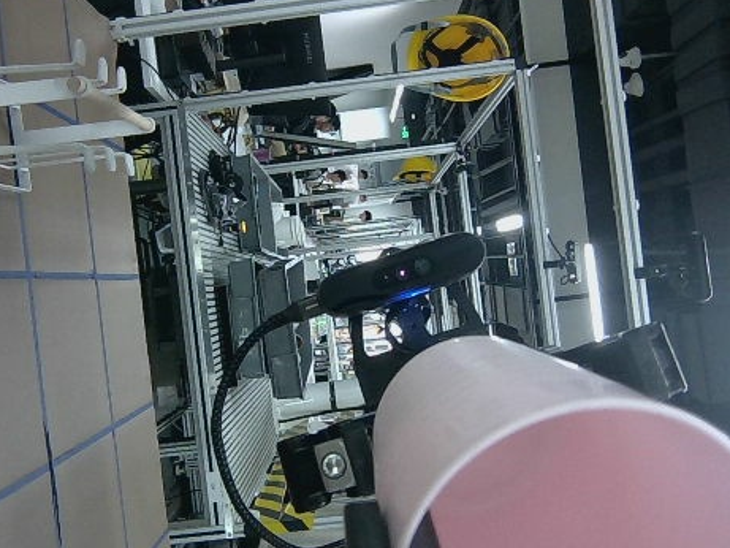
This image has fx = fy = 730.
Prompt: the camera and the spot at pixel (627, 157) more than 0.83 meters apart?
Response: Yes

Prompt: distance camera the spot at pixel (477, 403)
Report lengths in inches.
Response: Approximately 6.2 inches

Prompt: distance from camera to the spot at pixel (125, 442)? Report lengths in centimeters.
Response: Approximately 118.5 centimeters

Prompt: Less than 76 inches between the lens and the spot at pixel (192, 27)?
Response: Yes

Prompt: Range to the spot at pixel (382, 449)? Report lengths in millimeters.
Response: Approximately 186 millimeters

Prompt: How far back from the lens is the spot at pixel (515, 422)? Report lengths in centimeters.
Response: Approximately 13.9 centimeters

